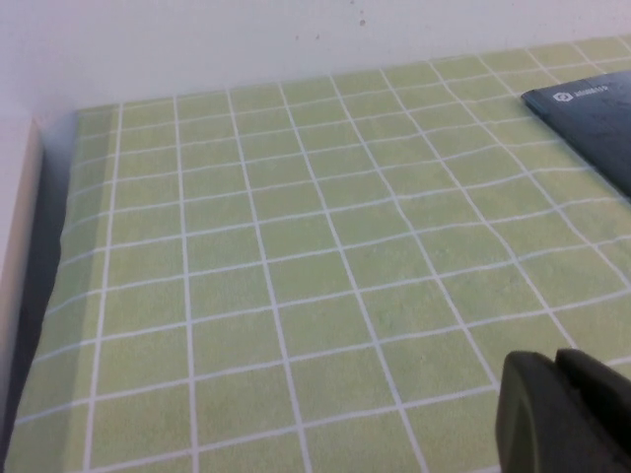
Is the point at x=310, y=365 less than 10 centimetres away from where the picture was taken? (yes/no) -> no
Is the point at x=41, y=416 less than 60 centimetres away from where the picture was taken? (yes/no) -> yes
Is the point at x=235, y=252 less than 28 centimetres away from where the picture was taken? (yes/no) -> no
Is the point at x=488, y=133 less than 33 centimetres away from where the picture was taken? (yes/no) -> no
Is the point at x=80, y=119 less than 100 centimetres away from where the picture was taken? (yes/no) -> yes
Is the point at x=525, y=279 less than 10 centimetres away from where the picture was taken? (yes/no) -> no
